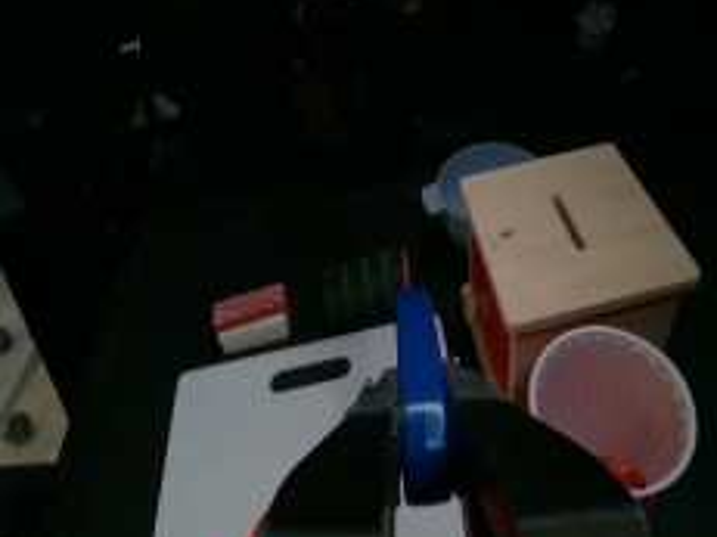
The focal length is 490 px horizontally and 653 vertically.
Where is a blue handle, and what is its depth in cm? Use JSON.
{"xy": [414, 405], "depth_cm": 11.9}
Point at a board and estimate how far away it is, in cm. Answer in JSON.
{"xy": [225, 495], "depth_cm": 42.3}
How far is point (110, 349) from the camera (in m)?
0.550
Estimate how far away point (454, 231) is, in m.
0.531
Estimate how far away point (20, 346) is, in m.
1.506
